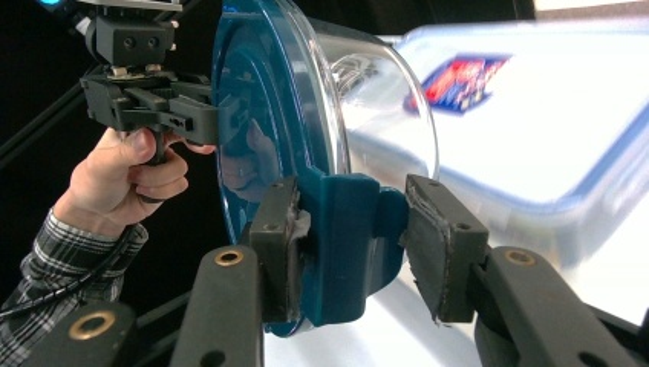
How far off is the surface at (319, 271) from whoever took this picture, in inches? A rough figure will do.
3 in

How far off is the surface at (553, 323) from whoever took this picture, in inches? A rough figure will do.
2 in

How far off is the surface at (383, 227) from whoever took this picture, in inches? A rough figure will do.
4 in

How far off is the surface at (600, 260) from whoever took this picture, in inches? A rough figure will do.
13 in

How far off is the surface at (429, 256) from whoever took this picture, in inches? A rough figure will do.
3 in

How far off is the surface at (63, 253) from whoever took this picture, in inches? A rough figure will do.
12 in

